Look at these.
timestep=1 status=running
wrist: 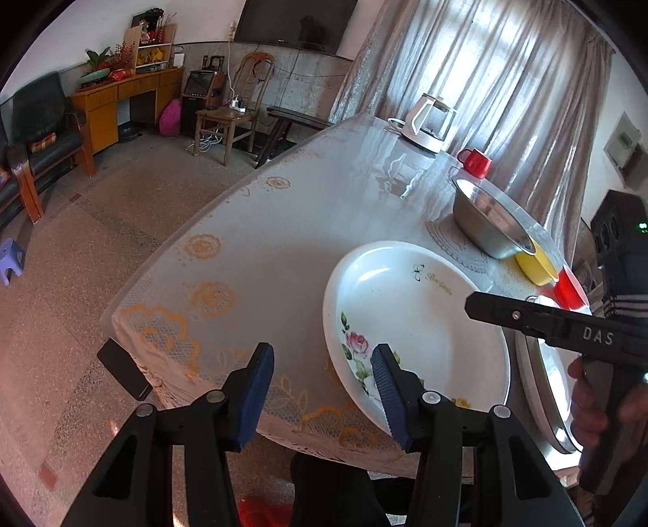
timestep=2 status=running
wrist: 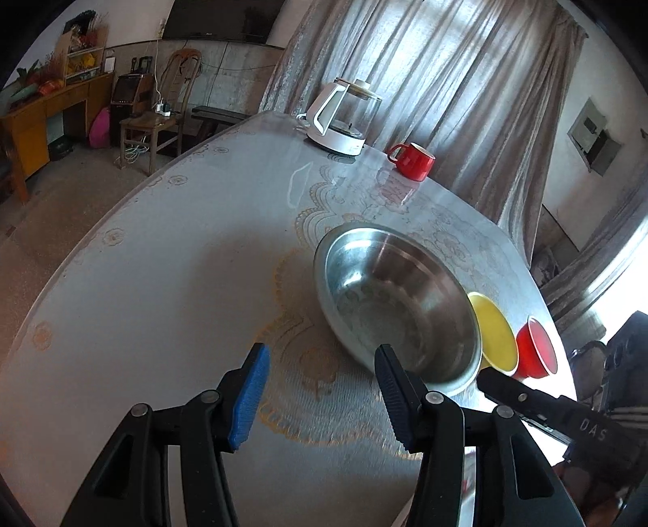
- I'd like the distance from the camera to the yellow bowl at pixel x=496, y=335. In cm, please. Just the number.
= 27
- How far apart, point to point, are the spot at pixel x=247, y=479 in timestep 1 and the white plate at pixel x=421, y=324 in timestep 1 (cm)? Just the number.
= 78
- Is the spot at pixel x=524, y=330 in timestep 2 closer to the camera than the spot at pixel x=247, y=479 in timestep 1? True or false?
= true
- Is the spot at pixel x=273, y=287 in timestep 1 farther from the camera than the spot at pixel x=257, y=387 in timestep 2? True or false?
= true
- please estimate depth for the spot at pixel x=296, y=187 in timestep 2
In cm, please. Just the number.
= 34
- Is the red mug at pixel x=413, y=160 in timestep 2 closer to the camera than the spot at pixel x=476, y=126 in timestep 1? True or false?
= true
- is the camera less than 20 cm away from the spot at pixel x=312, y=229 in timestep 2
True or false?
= false
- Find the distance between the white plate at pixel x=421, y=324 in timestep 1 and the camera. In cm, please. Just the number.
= 17
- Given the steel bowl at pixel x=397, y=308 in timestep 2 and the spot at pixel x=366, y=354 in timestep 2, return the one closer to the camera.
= spot at pixel x=366, y=354 in timestep 2
